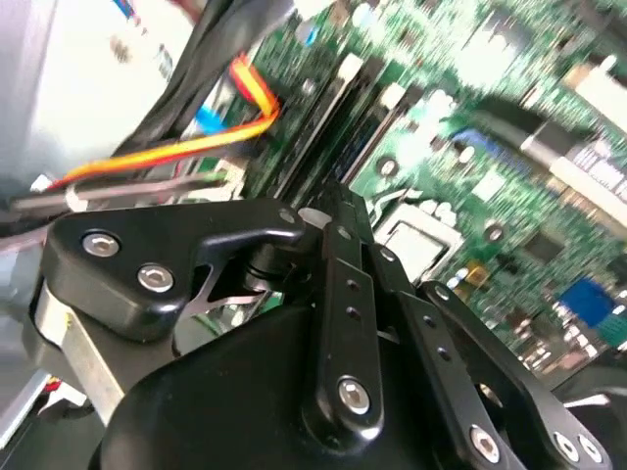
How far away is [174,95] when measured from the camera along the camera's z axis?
0.126 m

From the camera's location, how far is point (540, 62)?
17.0cm

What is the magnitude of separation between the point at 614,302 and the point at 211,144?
235mm

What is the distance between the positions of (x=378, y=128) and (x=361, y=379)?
134 mm

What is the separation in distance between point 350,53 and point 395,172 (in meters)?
0.061

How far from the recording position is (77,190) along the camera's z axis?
0.138 metres

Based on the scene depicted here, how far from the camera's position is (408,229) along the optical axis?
0.207 meters

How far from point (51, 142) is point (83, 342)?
17.8cm

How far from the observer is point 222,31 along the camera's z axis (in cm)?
10.5

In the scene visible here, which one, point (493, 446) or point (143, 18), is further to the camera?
point (143, 18)

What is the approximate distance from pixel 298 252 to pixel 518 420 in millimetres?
69

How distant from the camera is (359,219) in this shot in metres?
0.145

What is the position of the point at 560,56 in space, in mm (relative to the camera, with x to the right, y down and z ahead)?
(109, -77, 169)

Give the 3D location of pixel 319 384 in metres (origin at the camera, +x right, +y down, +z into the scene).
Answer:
(0.001, 0.025, 0.064)

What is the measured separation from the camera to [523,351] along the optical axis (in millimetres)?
260

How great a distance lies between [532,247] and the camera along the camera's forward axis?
218 mm

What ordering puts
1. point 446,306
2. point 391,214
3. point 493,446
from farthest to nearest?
point 391,214
point 446,306
point 493,446

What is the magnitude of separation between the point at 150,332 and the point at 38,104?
0.601 feet

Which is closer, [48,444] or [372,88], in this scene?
[372,88]

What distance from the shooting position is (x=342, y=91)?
15.4cm

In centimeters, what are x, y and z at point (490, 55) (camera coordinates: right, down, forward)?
(7.8, -7.8, 16.9)

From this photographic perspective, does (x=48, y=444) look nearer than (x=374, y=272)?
No

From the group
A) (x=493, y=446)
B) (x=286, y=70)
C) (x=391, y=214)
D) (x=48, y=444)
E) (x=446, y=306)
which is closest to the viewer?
(x=493, y=446)
